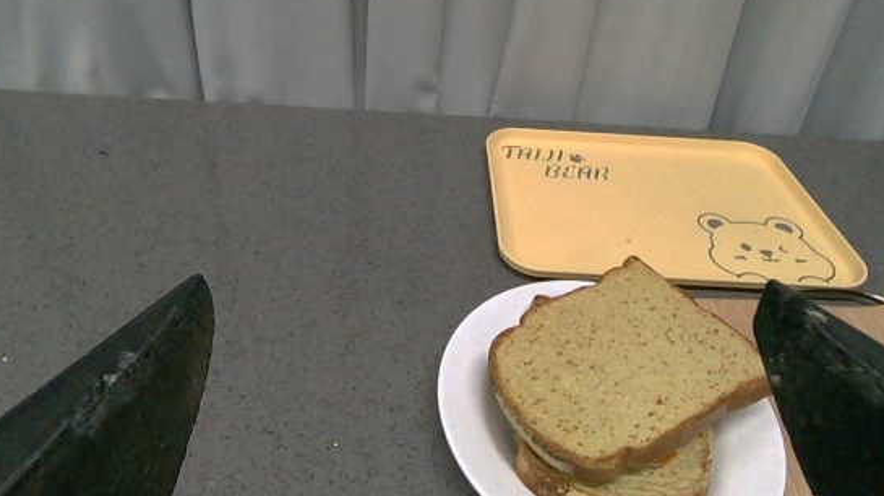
What lateral offset do the fingertips have to make up to be aligned with the bread at pixel (612, 373)? In inches, please. -> From here, 3.9 inches right.
Would the hand remain short of the bread at pixel (612, 373) following a 2.9 inches forward move along its axis? -> Yes.
